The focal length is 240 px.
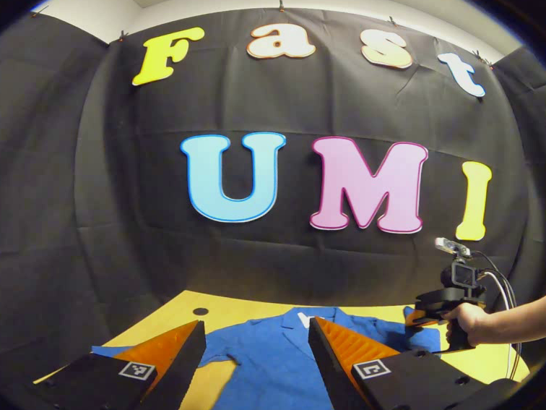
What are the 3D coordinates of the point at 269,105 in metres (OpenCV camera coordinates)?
(-0.005, -0.338, 0.631)

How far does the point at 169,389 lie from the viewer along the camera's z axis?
2.24 inches

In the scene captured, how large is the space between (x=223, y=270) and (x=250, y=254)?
0.401ft

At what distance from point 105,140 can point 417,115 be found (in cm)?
109.2

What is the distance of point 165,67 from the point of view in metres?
0.647

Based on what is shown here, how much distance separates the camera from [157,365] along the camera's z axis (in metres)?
0.067

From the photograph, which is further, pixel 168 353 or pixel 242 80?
pixel 242 80

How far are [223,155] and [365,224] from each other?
1.572 ft

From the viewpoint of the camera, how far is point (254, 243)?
0.702 m

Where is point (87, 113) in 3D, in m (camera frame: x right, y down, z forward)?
(-0.688, -0.422, 0.601)

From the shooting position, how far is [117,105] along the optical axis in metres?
0.686

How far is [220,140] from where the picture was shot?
2.175ft

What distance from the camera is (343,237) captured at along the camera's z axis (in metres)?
0.656

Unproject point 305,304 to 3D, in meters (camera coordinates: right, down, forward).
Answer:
(0.118, 0.380, 0.717)

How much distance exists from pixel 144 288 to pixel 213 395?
0.673 meters

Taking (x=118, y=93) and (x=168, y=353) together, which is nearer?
(x=168, y=353)

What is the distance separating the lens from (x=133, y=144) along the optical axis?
0.723 m

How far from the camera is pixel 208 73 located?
0.638m

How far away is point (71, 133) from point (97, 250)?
497 millimetres

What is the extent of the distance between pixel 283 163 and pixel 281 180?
55 millimetres
